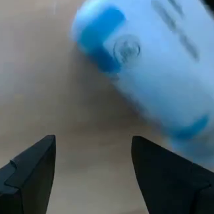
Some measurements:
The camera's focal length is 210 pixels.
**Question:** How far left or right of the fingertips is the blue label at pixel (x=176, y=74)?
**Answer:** 2.2 cm right

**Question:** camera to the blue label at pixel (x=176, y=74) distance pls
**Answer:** 6.9 cm

